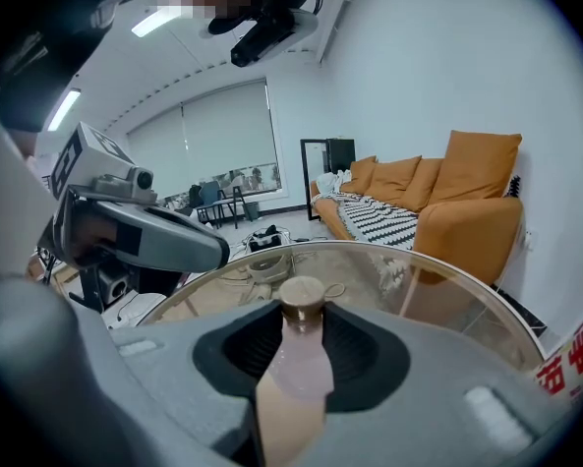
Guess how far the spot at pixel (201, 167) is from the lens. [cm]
275
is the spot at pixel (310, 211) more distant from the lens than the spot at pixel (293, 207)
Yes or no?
No.
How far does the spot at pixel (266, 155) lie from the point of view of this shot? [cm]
274
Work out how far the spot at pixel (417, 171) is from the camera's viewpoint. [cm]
73
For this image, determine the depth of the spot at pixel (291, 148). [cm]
257
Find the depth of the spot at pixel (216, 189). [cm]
271
